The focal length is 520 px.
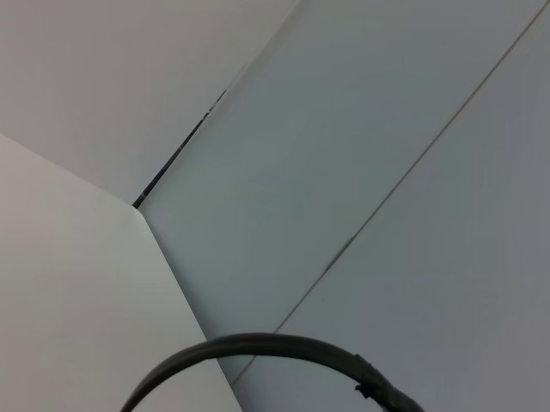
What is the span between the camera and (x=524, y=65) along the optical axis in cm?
48.2

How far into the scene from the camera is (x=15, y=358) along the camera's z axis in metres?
0.360

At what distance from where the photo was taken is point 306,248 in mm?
574

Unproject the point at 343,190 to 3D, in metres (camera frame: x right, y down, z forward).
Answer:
(0.069, -0.019, 0.573)

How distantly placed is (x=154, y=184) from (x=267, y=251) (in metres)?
0.310

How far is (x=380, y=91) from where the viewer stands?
59.6 cm

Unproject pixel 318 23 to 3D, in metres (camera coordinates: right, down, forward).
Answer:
(0.052, -0.256, 0.730)

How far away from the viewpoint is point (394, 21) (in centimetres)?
62.2

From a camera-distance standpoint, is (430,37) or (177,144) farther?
(177,144)

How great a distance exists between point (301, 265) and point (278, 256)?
0.130 ft

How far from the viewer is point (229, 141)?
76.0 cm

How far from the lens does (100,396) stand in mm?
391

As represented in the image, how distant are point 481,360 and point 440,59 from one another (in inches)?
12.34

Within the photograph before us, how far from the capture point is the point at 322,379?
49.0cm

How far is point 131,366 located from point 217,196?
313mm

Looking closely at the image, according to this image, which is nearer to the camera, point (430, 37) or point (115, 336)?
point (115, 336)

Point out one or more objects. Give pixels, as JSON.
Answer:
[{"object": "dark curved cable", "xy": [259, 345]}]

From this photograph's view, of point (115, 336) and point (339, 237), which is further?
point (339, 237)
